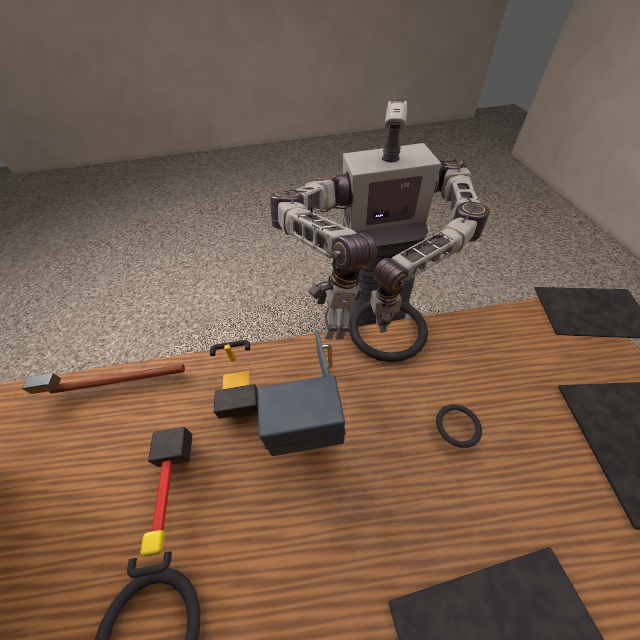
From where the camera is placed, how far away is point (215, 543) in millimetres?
859

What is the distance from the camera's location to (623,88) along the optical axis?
8.180 ft

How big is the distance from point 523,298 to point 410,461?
6.554 feet

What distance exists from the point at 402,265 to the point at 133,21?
4438mm

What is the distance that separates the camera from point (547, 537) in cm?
82.8

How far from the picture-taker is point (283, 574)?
81.0 centimetres

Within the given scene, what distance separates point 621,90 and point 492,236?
1.430 m

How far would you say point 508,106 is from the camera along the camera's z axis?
15.511 ft

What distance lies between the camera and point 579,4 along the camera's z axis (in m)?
2.729

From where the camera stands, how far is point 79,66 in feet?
11.405

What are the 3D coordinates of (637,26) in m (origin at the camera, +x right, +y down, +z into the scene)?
(2.399, -2.218, 2.338)

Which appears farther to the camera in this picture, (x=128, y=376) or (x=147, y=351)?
(x=147, y=351)

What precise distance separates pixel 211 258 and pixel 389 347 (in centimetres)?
219.4

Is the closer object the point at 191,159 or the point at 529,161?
the point at 529,161

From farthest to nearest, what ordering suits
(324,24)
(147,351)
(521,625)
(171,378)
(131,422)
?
(324,24) > (147,351) > (171,378) > (131,422) > (521,625)

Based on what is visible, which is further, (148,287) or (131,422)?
(148,287)

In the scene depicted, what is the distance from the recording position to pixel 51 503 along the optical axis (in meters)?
0.944

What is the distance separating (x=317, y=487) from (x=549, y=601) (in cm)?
61.4

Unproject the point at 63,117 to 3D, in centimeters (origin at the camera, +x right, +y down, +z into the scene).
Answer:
(-315.6, -249.2, 380.7)

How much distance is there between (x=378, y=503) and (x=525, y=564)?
14.98 inches

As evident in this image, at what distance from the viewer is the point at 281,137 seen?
4360mm

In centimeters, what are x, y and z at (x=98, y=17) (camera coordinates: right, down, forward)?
(-230.0, -314.1, 321.2)

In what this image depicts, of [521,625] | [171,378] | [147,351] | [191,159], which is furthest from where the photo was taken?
[191,159]
